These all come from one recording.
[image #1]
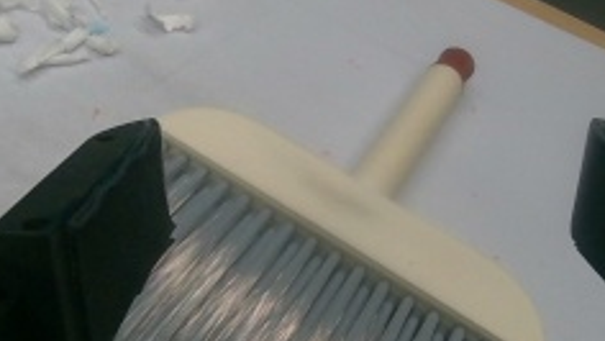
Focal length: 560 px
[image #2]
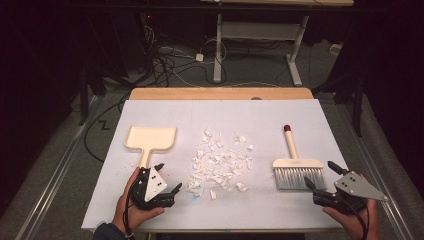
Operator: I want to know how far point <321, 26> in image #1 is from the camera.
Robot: 0.336 m
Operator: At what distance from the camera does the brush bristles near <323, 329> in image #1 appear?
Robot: 0.181 m
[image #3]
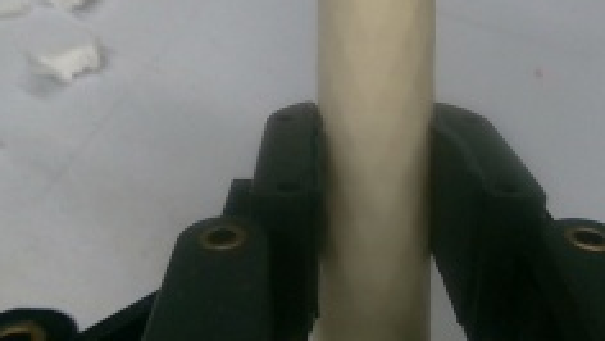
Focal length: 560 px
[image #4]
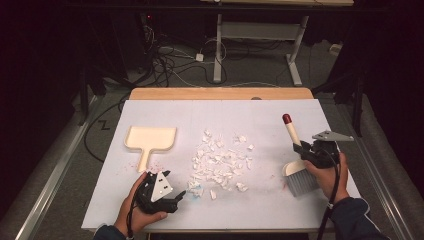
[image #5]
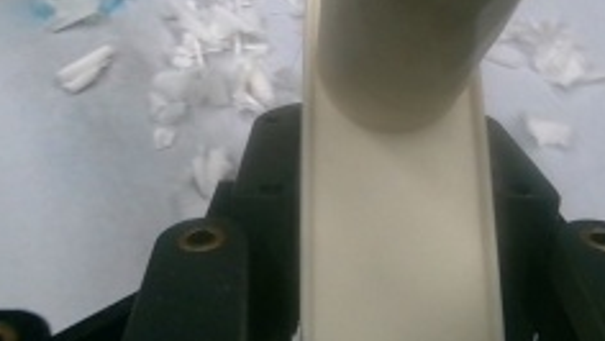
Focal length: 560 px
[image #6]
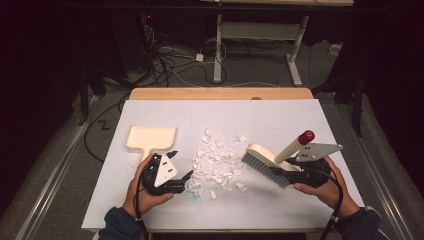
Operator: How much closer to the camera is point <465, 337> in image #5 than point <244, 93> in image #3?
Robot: 0.133 m
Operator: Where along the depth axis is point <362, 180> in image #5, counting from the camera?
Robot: 0.083 m
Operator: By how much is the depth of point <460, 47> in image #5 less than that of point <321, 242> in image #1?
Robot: 0.126 m
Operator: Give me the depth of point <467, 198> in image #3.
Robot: 0.080 m
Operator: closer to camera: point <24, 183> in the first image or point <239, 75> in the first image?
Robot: Point <24, 183> in the first image
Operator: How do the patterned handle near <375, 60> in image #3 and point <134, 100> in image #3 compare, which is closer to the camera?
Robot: The patterned handle near <375, 60> in image #3
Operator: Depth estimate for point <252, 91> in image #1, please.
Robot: 0.276 m
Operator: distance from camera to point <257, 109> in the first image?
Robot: 0.268 m
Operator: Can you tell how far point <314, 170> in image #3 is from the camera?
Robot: 0.085 m
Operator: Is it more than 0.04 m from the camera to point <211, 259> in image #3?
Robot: Yes
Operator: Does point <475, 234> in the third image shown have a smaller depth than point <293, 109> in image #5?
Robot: Yes
